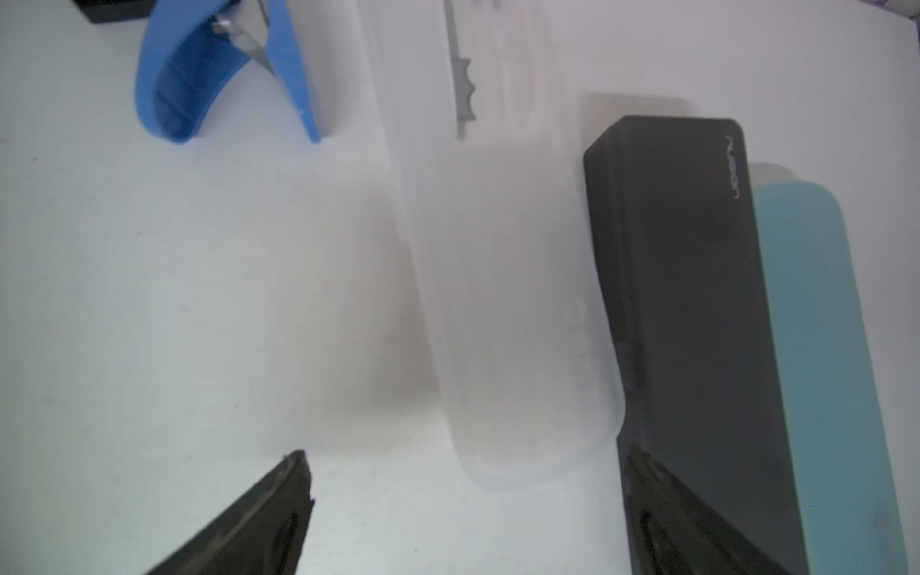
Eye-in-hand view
hey, could you tell me where the clip is compared to the gripper's fingertips? i'd like x, y, z in cm, with the camera's axes being x right, y up, z backward.
(-9.2, 12.4, -2.5)
